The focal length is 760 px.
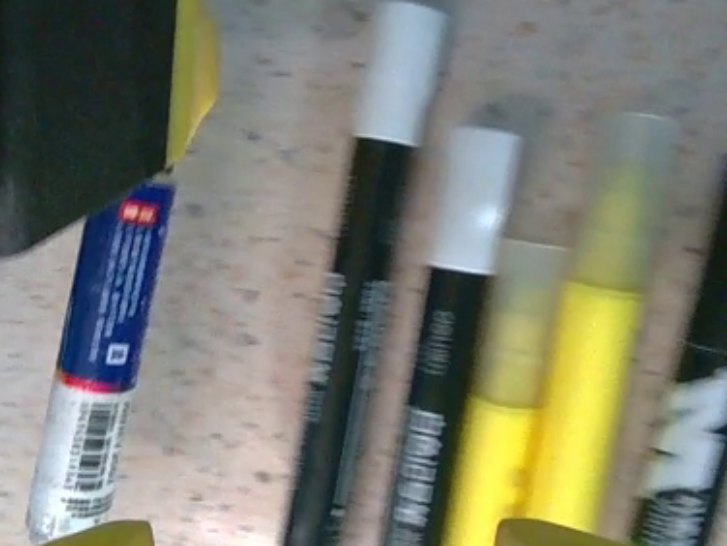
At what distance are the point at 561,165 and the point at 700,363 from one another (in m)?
0.051

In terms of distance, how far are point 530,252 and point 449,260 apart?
0.060 ft

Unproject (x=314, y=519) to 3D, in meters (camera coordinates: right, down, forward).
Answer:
(-0.012, 0.059, 0.182)

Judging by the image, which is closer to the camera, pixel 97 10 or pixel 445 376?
pixel 97 10

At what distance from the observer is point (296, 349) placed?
0.196 m

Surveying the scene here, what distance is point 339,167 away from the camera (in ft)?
0.623

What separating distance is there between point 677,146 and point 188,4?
0.338 feet

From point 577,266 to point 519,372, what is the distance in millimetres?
26

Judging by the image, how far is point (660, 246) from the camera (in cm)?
16.4

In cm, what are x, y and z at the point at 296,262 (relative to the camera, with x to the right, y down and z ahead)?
(-1.7, -0.3, 19.5)

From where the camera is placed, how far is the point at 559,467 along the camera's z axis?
0.162 metres

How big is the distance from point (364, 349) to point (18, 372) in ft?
0.404

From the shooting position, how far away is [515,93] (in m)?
0.174

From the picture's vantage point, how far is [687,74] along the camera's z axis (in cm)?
16.1

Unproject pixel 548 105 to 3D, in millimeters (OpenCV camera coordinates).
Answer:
(41, -37, 171)

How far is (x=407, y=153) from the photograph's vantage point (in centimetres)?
17.3

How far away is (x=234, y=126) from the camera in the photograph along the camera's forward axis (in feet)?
0.657

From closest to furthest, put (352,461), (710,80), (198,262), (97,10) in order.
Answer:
(97,10)
(710,80)
(352,461)
(198,262)

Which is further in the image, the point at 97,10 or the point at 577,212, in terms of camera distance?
the point at 577,212

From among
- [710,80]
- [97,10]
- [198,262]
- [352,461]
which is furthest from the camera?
[198,262]

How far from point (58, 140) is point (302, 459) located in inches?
4.04

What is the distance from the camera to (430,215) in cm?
18.2
